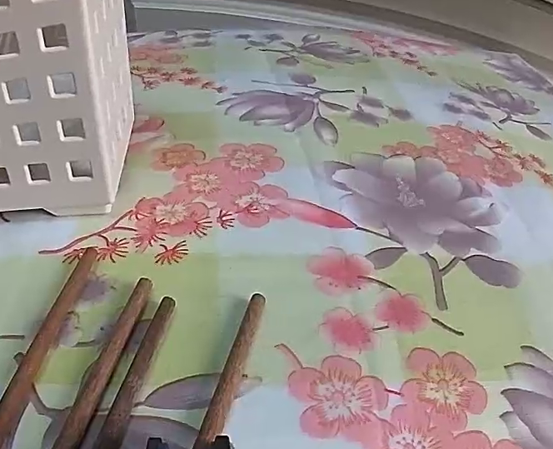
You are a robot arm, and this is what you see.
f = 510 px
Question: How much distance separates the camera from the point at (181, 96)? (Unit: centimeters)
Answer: 29.2 cm or so.

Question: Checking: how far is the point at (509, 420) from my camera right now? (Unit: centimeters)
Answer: Maybe 14.1 cm.

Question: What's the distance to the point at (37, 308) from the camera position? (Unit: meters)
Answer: Close to 0.160 m.

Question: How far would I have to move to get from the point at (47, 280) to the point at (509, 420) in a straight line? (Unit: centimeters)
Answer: roughly 16.4 cm

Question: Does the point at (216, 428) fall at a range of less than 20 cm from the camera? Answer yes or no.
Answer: Yes

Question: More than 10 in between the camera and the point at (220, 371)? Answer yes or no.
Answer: No

